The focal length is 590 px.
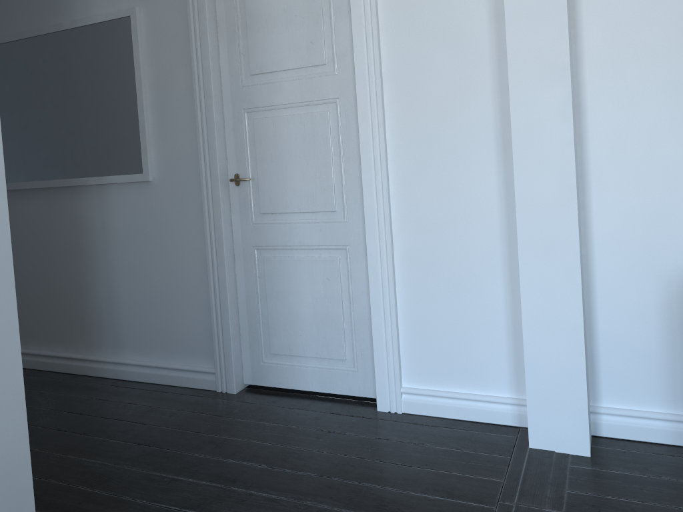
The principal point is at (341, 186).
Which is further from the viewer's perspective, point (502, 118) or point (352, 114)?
point (352, 114)

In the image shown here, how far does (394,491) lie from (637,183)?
147 centimetres

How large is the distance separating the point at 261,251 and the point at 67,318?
145 cm

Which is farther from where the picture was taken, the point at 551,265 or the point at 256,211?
the point at 256,211

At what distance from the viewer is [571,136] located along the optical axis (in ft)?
7.16

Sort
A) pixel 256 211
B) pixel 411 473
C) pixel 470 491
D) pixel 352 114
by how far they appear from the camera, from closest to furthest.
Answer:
pixel 470 491 < pixel 411 473 < pixel 352 114 < pixel 256 211

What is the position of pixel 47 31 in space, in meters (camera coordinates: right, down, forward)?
(-1.74, -0.92, 3.48)

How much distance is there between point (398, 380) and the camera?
2710 mm

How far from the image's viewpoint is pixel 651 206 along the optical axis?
89.3 inches

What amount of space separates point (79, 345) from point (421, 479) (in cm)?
237

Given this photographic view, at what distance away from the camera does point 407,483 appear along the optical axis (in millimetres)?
2133

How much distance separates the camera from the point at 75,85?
343cm

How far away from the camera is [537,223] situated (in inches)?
88.7

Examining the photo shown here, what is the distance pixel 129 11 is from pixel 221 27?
0.56m

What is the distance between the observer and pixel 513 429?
8.19ft

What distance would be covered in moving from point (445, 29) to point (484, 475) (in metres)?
1.79

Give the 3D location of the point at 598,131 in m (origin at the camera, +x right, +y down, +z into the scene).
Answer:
(1.02, -0.22, 2.33)

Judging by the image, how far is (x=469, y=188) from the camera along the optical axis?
2549 millimetres

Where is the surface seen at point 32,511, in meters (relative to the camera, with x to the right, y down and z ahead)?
(-0.91, 0.95, 1.72)

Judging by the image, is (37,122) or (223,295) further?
(37,122)

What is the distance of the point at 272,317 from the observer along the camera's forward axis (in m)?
3.06

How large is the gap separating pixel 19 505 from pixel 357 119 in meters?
1.94

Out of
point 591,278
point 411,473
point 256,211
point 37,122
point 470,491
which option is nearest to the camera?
point 470,491
